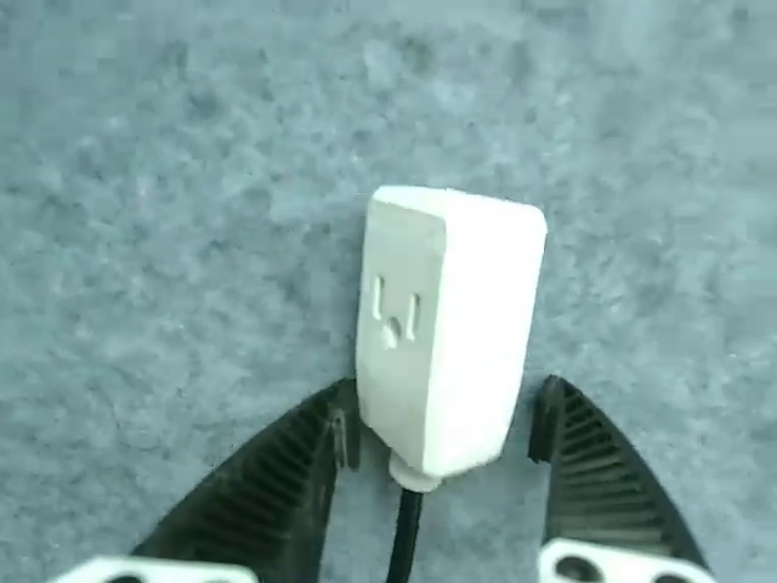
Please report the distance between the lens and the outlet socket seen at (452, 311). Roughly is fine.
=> approx. 10 centimeters
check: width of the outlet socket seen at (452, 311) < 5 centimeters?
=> yes
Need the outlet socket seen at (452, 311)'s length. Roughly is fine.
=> approx. 6 centimeters
